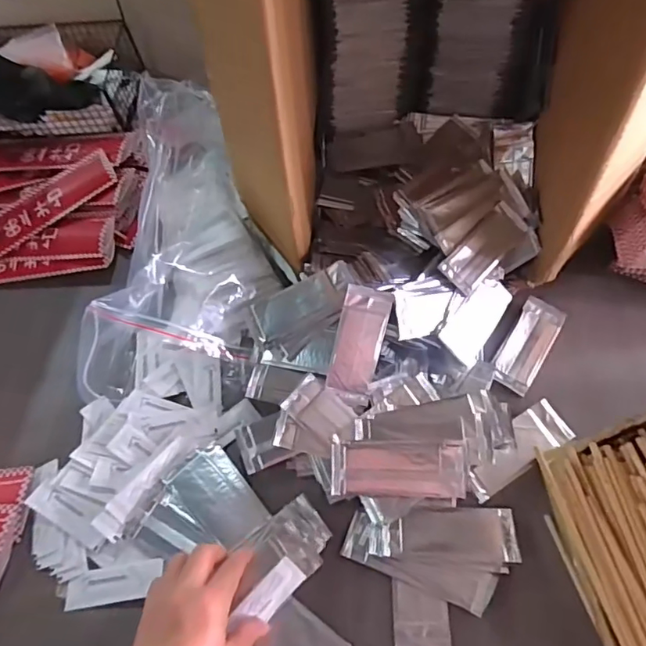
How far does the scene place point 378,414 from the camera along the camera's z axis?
53.4 centimetres

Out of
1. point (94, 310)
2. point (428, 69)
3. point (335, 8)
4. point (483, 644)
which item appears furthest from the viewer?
point (428, 69)

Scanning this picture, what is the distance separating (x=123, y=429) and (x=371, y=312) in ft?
0.94

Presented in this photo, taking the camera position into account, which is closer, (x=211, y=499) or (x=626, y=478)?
(x=626, y=478)

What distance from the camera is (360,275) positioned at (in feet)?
1.85

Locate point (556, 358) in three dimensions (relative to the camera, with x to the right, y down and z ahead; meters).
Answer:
(0.263, 0.039, 0.580)

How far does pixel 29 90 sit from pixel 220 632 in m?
0.73

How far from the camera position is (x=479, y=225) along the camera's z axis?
0.60 metres

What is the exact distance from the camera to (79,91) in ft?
2.56

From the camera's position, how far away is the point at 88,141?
76.2 centimetres

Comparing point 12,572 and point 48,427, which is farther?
point 48,427

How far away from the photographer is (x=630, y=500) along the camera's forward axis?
43.1 centimetres

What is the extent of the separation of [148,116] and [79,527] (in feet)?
1.45

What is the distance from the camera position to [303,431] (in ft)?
1.72

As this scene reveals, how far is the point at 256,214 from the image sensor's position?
0.65m

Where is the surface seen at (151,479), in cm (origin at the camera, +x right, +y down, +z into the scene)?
(-17.0, 15.4, 52.4)

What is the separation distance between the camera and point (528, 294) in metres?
0.61

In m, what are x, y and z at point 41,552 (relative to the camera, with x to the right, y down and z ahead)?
(-0.269, 0.219, 0.511)

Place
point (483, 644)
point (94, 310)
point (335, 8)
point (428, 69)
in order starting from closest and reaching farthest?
point (483, 644) → point (94, 310) → point (335, 8) → point (428, 69)

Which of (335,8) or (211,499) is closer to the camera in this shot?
(211,499)

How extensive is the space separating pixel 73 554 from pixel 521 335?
1.700ft

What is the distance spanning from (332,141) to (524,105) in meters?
0.25

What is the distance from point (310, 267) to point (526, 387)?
0.27 m
